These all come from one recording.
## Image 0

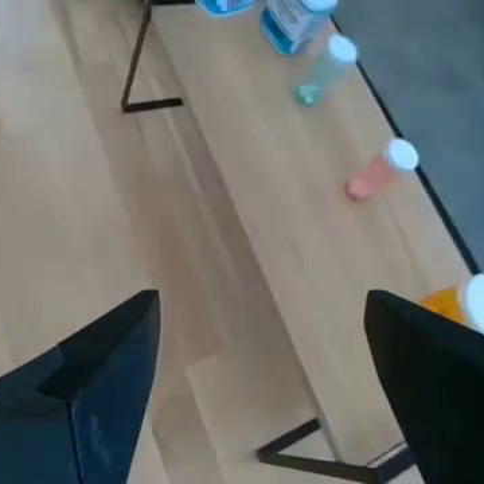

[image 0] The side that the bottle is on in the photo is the right.
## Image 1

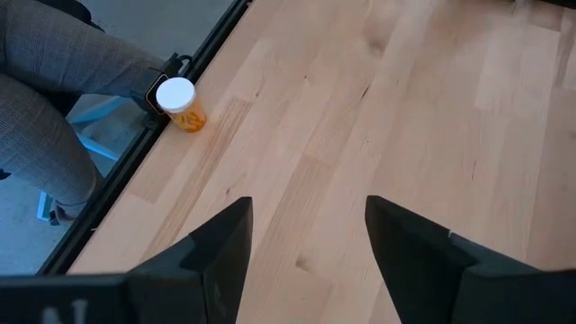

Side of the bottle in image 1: left.
